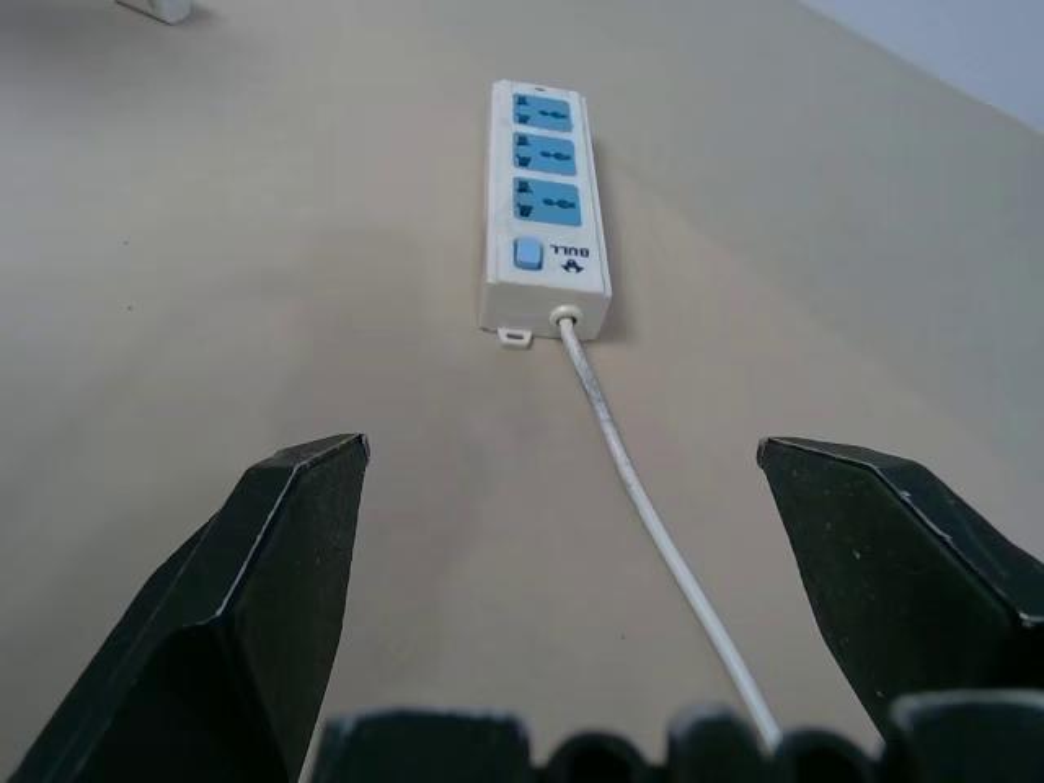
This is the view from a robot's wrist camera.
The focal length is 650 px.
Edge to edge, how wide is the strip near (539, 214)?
0.060 m
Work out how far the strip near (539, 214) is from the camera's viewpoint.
0.320 m
